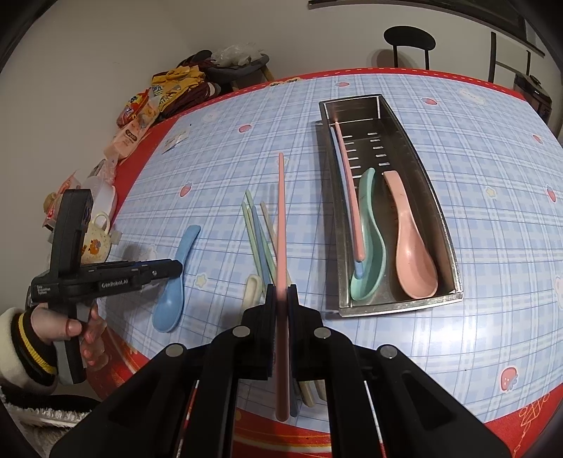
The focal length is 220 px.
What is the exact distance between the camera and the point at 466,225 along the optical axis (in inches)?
6.43

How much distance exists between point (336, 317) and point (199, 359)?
13.6 cm

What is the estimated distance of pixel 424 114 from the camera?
9.87 inches

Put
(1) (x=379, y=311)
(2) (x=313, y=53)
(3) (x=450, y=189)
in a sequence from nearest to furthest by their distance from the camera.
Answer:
(1) (x=379, y=311) → (3) (x=450, y=189) → (2) (x=313, y=53)

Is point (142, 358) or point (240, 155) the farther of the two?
point (240, 155)

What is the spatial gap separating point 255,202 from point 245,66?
921mm

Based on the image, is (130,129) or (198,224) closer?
(198,224)

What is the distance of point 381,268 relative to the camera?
5.98 inches

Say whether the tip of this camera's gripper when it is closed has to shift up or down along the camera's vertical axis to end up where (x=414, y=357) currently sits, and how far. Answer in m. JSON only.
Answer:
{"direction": "down", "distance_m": 0.066}

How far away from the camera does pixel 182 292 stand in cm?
23.4

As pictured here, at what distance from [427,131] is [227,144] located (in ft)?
1.097

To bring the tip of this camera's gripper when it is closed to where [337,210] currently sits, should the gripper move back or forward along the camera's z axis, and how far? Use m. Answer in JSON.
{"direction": "forward", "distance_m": 0.049}

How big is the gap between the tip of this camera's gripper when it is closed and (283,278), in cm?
1.0

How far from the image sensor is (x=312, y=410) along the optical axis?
139 mm

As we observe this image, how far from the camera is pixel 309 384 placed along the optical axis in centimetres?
15.2

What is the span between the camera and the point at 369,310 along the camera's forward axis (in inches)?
5.24

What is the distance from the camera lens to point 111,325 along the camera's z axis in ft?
0.858

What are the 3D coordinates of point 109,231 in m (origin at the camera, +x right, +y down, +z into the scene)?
(-0.401, -0.006, 0.392)

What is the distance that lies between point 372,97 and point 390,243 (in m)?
0.214

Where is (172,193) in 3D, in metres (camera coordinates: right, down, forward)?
(-0.195, -0.074, 0.352)

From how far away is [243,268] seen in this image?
0.230m

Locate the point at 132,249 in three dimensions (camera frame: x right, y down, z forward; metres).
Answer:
(-0.265, 0.027, 0.324)

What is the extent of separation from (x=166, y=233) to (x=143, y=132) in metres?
0.612

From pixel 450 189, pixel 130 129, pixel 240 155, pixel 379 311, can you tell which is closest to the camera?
pixel 379 311

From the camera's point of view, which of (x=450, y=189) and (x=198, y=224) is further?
(x=198, y=224)

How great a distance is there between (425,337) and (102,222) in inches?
22.43

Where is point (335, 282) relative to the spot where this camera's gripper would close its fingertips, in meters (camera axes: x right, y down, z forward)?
(0.049, 0.008, 0.061)
